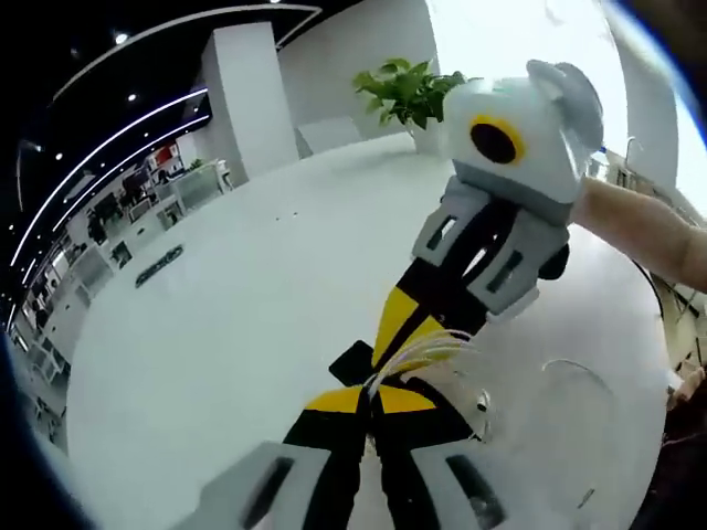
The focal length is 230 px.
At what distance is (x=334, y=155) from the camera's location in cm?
83.3

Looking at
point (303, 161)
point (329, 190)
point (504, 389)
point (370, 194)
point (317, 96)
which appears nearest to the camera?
point (504, 389)

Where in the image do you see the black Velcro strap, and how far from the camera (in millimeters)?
[351, 362], 166 millimeters

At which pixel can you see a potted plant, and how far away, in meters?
(407, 91), 0.469 meters

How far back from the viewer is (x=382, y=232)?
0.994 feet

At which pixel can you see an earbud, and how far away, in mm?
(477, 404), 122 mm

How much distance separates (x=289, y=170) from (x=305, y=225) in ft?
1.735

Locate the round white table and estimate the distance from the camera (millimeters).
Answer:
(221,331), 209 millimeters

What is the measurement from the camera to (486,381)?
0.437 ft

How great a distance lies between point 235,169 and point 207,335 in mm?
2751

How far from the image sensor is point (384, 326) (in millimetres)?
132

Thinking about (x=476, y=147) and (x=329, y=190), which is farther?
(x=329, y=190)

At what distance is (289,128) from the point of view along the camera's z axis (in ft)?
7.297

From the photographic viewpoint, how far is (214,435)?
121mm

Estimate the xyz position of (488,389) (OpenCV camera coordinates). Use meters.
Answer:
(0.084, 0.074, 0.129)

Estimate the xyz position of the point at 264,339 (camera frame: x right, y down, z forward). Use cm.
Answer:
(-9.1, 5.5, 19.5)

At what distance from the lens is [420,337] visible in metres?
0.118

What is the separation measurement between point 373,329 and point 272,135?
2751mm

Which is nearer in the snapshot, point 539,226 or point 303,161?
point 539,226

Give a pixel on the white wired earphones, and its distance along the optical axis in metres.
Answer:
[433, 356], 0.117 metres

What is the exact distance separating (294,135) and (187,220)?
2322mm

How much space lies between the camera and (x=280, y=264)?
0.934 ft
